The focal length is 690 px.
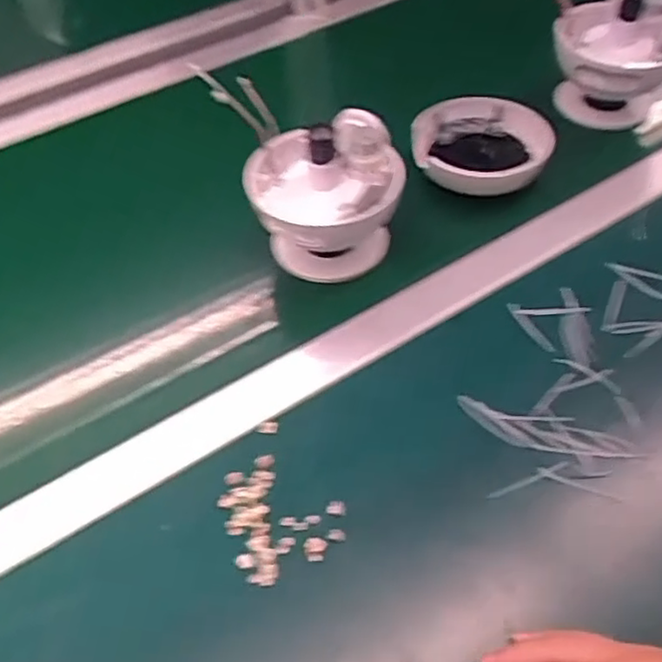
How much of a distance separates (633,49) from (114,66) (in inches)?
22.33

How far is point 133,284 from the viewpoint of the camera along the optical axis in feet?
2.445

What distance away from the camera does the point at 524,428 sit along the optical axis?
0.474 metres

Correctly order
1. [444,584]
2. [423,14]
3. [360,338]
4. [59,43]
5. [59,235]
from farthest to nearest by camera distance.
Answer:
[59,43] → [423,14] → [59,235] → [360,338] → [444,584]

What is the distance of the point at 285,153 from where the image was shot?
1.886 feet

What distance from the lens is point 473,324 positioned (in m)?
0.529

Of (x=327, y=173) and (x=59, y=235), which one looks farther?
(x=59, y=235)

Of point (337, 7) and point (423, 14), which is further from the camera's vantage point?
point (423, 14)

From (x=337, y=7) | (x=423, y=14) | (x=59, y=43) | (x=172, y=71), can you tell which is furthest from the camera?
(x=59, y=43)

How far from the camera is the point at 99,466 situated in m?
0.470

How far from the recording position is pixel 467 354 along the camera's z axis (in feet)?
1.677

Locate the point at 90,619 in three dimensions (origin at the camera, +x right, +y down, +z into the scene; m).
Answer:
(-0.141, 0.169, 0.406)

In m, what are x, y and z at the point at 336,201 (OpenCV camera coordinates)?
(0.004, -0.103, 0.550)

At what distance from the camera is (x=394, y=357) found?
20.20 inches

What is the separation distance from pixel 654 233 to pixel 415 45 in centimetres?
61.2

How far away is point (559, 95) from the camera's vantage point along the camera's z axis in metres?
0.765

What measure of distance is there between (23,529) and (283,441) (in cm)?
17.6

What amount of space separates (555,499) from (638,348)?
0.481 feet

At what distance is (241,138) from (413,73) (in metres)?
0.644

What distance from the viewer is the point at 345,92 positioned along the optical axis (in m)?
1.059

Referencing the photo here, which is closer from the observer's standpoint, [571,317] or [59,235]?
[571,317]

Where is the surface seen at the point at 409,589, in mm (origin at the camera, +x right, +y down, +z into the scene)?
(47, 156, 419)

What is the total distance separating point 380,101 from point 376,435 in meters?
0.806
